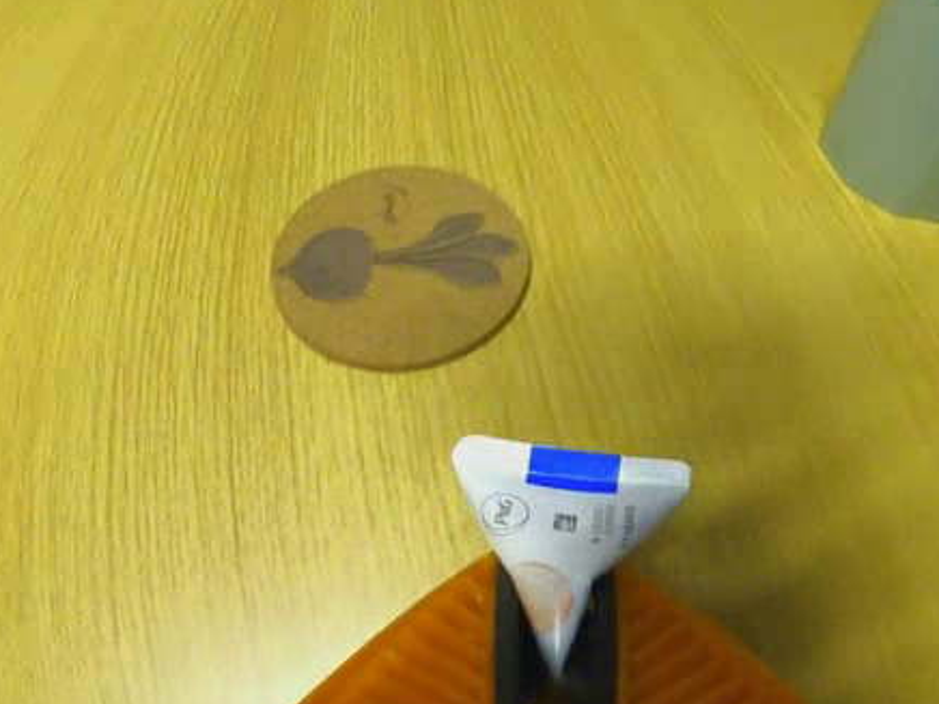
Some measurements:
Q: The round cork coaster less wide than 4.3 cm? (Y/N)
A: N.
Q: Now determine: the round cork coaster or the toothpaste, which is farther from the camera? Use a full sentence.
A: Out of the round cork coaster and the toothpaste, the one further from the camera is the round cork coaster.
